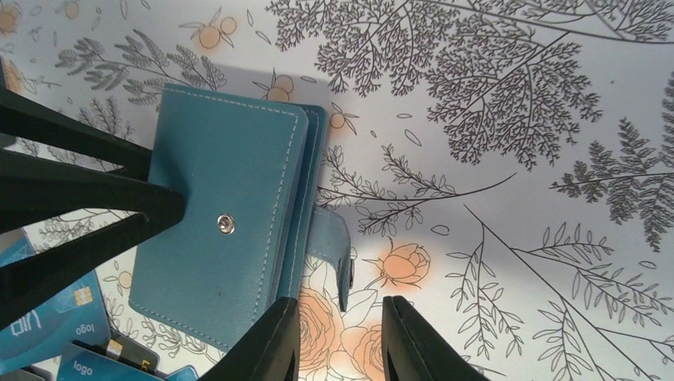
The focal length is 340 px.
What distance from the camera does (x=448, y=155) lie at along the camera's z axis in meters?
0.136

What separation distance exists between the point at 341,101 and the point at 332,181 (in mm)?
35

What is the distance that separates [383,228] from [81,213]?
0.164 meters

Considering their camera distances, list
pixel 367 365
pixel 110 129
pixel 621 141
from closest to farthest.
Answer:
pixel 621 141
pixel 367 365
pixel 110 129

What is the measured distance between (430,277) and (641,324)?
74mm

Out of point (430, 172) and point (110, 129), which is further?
point (110, 129)

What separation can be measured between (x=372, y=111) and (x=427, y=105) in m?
0.022

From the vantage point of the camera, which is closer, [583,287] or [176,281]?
[583,287]

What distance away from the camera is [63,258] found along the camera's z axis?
122mm

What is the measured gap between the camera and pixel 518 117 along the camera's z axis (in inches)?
5.10

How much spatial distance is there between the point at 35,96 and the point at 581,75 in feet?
0.883

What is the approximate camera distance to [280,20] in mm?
154

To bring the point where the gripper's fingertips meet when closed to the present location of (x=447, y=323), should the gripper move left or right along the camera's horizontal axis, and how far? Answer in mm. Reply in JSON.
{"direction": "right", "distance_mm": 42}

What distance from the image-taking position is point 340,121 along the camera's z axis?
0.147 metres

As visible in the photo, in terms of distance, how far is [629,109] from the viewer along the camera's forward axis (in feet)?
0.395

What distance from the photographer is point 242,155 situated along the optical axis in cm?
13.6

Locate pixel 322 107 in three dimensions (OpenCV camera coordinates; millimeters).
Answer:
(-7, -37, 146)

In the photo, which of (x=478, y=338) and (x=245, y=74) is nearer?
(x=478, y=338)

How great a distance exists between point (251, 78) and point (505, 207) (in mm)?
123

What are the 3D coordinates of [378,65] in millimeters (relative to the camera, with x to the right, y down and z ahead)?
(17, -54, 143)

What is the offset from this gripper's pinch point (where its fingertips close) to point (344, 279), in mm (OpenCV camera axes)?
(1, 3, 52)

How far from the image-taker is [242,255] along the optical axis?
5.46 inches

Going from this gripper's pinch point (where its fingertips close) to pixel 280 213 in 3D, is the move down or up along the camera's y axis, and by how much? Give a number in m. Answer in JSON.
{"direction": "up", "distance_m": 0.026}

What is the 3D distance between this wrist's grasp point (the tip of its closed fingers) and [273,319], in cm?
2.5

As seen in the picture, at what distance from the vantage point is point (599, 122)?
0.403 feet

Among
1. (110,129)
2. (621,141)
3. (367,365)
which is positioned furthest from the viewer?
(110,129)

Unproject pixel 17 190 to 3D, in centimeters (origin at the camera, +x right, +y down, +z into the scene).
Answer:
(-9.0, -0.1, 9.5)
